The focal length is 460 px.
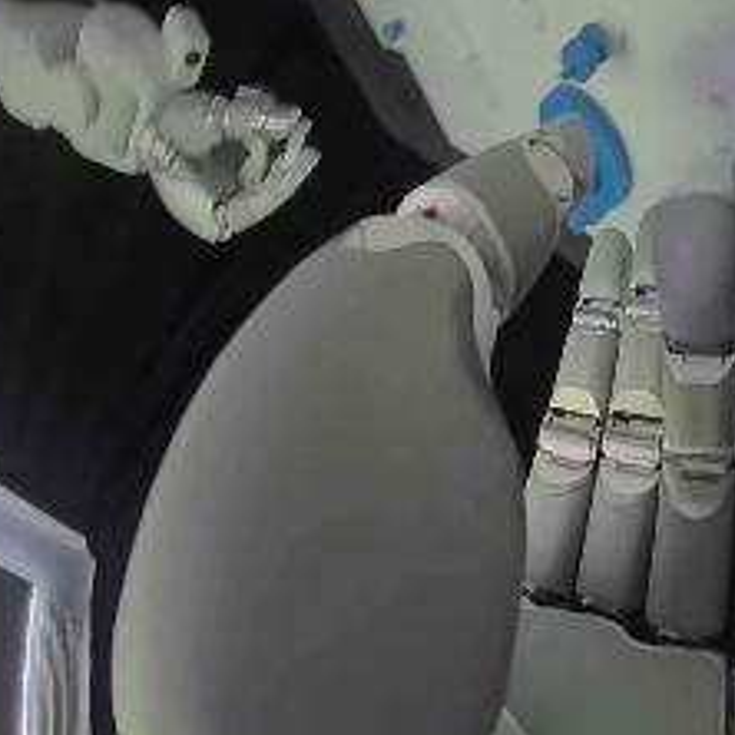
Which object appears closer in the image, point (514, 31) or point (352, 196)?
point (514, 31)

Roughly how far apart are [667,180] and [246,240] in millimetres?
1273

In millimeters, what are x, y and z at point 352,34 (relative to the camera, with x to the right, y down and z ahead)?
(-35, -342, 525)

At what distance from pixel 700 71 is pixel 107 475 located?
6.000ft

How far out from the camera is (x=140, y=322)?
1.350 metres

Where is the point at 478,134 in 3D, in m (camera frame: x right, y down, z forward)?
(0.085, -0.154, 0.337)

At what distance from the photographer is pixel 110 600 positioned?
1382 mm

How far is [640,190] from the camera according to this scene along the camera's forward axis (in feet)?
0.591

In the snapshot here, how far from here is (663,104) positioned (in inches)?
5.11

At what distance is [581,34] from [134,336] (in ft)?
4.878

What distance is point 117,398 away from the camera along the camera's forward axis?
1454 millimetres

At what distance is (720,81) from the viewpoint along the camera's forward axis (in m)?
0.099

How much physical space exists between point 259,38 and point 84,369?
3.463 feet

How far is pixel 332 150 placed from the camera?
48.93 inches

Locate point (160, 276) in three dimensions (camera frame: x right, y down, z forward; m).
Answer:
(-0.629, -0.208, 1.295)

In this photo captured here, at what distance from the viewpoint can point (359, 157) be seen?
1239 millimetres

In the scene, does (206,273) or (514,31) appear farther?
(206,273)

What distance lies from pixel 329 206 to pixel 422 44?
3.218 feet

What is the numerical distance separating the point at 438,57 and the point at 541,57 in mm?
131

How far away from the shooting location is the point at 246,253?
134.7cm
